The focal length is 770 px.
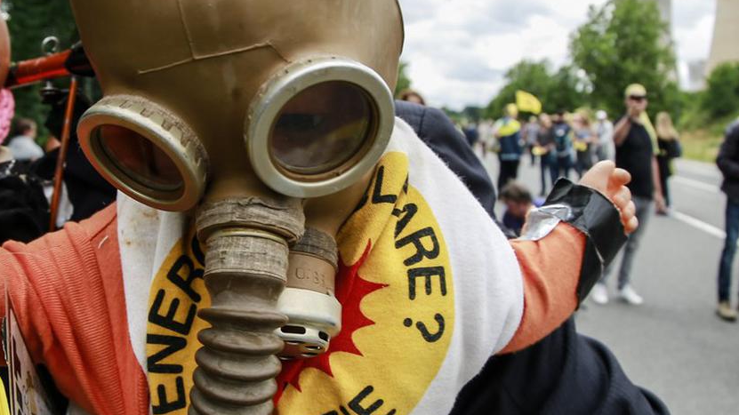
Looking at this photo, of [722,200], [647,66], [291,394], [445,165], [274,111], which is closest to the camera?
[274,111]

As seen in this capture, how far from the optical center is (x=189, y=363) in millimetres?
934

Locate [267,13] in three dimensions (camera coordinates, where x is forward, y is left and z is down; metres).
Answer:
(0.74, 0.10, -0.19)

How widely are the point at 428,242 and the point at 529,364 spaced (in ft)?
1.04

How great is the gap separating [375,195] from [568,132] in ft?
45.2

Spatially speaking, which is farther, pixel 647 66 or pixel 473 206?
pixel 647 66

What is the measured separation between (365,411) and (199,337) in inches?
9.7

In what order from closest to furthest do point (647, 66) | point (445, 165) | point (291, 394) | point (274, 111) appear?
point (274, 111)
point (291, 394)
point (445, 165)
point (647, 66)

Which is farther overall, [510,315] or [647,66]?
[647,66]

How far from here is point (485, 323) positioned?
0.98 meters

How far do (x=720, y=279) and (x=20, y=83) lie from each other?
5789 millimetres

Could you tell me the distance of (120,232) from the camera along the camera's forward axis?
3.31 feet

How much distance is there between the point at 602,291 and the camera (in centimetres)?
676

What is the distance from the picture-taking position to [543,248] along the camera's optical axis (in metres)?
1.12

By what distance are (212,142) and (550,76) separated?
216 feet

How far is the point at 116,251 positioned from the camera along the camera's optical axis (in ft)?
3.33

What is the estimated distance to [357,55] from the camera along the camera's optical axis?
79 cm

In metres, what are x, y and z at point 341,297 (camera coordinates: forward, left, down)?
(0.95, 0.03, 0.11)

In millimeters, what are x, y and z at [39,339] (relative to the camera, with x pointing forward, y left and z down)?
(999, 422, 167)

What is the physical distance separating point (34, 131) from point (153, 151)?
653 cm

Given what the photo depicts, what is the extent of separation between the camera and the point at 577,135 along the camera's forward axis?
1290cm

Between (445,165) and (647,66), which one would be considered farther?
(647,66)

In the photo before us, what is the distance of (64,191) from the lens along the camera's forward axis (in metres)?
1.56
